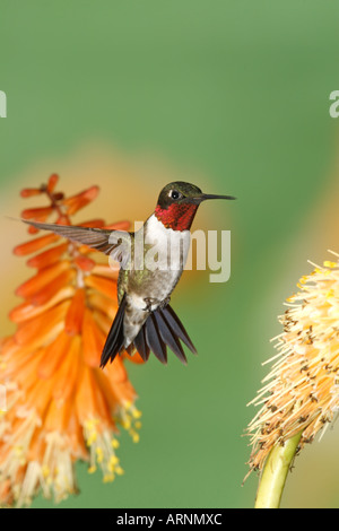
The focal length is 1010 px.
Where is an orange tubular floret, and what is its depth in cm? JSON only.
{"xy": [68, 372], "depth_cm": 42.7}
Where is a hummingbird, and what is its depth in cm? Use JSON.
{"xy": [147, 272], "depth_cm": 37.4}
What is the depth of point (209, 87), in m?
0.546
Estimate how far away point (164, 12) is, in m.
0.527
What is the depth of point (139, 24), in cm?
53.4
